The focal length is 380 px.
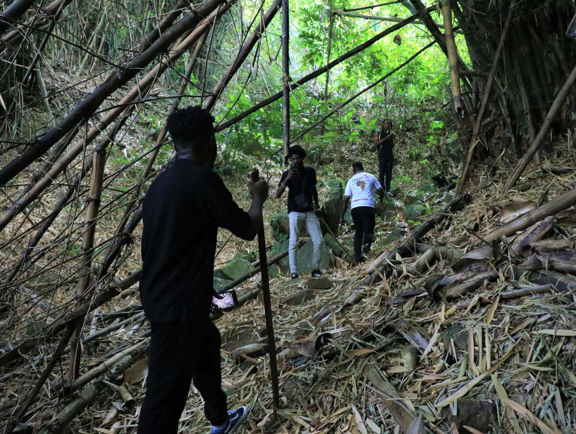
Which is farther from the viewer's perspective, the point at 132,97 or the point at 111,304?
the point at 111,304

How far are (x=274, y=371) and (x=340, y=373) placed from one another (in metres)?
0.41

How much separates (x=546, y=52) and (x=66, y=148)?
5.59 metres

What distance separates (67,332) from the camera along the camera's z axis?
8.40ft

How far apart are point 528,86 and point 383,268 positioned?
2.23m

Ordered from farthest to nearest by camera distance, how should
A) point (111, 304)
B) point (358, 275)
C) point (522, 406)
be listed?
point (111, 304), point (358, 275), point (522, 406)

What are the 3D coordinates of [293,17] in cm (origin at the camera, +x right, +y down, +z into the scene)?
(12, -468, 885)

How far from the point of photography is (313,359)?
255cm

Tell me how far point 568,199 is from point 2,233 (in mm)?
6459

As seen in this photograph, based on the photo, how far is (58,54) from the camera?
4.55 m

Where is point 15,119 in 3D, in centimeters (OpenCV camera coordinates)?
(-218, -78, 303)

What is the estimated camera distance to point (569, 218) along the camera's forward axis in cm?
247

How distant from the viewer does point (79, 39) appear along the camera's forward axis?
75.3 inches

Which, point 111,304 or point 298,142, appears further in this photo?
point 298,142

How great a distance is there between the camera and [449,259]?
2.84m

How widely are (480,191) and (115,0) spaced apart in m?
3.39

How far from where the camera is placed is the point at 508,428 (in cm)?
155

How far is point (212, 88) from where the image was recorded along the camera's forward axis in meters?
7.56

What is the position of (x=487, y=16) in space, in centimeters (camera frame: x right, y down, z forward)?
(185, -186, 351)

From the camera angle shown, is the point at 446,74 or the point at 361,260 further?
the point at 446,74

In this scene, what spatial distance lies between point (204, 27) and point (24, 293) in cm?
236

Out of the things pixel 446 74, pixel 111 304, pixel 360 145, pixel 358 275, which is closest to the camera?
pixel 358 275

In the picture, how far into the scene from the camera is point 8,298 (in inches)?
130
